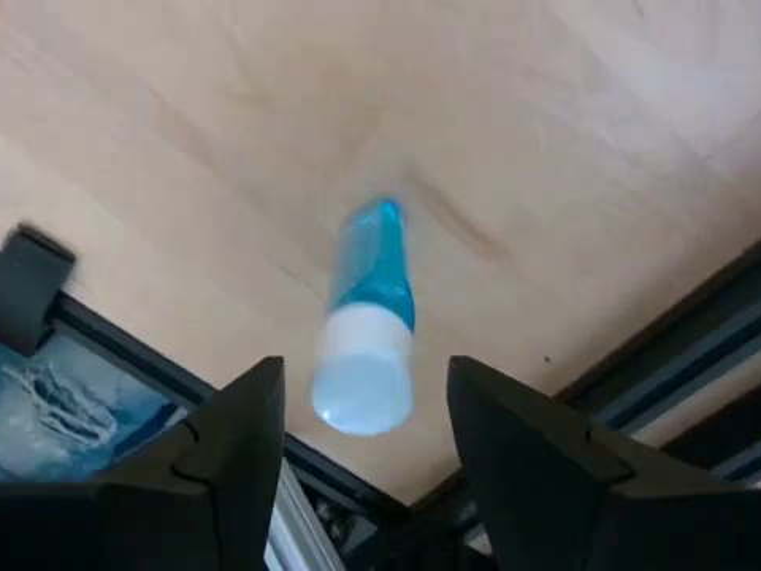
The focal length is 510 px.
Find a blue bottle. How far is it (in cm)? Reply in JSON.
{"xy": [362, 387], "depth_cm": 11.2}
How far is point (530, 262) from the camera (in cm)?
18.7
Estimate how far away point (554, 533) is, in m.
0.067
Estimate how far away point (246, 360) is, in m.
0.223
